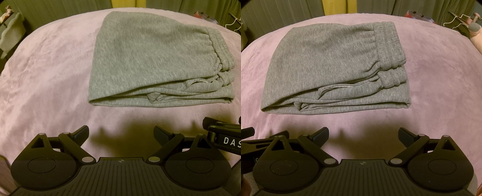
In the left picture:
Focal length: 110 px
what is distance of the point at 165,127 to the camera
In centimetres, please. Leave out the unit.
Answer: 19.6
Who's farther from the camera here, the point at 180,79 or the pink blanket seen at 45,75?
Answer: pink blanket seen at 45,75
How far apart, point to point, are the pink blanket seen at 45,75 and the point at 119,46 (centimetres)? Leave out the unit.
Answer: 22.8
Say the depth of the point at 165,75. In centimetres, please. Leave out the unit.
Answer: 16.4
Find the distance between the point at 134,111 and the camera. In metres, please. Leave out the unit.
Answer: 0.213
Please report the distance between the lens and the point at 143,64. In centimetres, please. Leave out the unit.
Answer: 19.3
